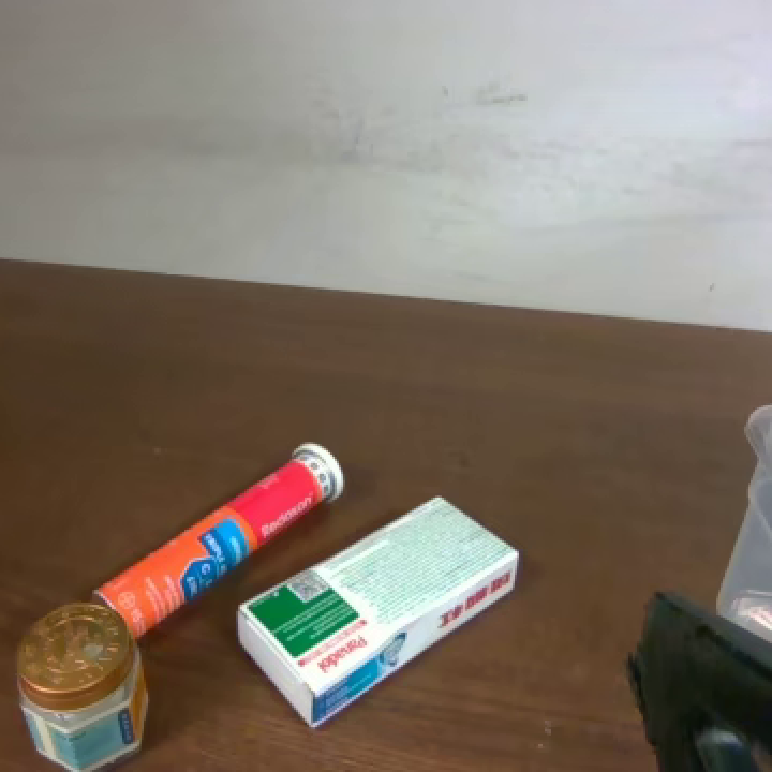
**Question:** In this image, is the container at column 172, row 575 less than 300 millimeters from the tips of the fingers?
A. Yes
B. No
**Answer:** A.

**Question:** my fingertips and the jar at column 82, row 687, less than 100 millimeters apart?
A. Yes
B. No
**Answer:** B.

